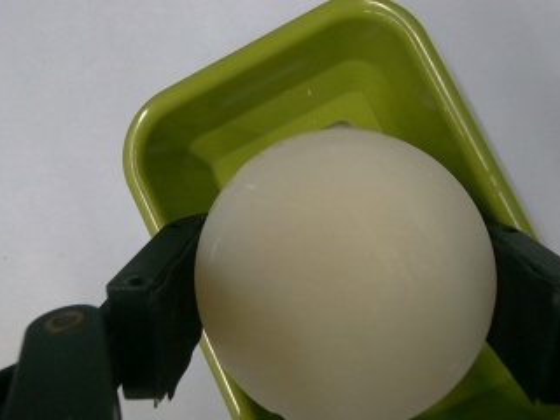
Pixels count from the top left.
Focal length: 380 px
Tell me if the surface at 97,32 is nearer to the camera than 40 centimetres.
Yes
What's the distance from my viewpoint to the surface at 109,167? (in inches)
~5.9 inches
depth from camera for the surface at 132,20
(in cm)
~15.0 centimetres
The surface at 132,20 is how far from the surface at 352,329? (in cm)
~14.4 centimetres
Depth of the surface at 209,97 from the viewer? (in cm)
~11.0 centimetres
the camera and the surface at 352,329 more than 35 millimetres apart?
Yes
